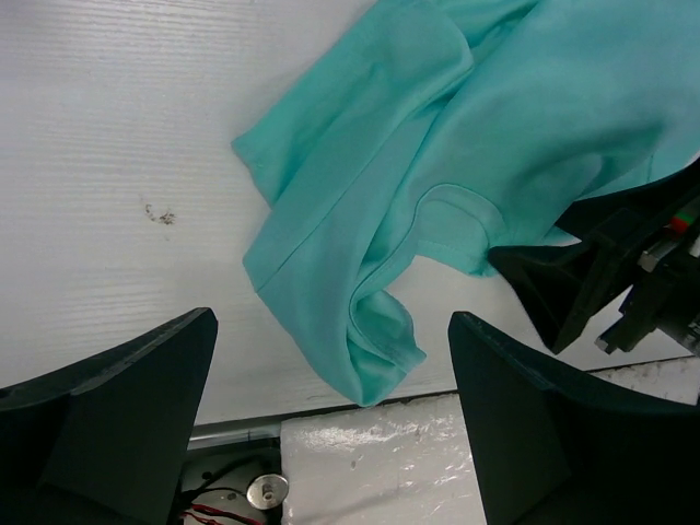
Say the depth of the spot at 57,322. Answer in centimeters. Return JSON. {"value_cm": 24.0}
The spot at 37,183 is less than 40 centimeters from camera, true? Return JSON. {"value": true}
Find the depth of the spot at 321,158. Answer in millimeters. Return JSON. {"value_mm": 243}
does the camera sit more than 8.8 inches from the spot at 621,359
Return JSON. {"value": true}
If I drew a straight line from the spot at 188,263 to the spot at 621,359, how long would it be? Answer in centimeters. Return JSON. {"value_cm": 37.0}
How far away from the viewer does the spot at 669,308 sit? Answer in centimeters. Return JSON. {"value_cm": 19.7}
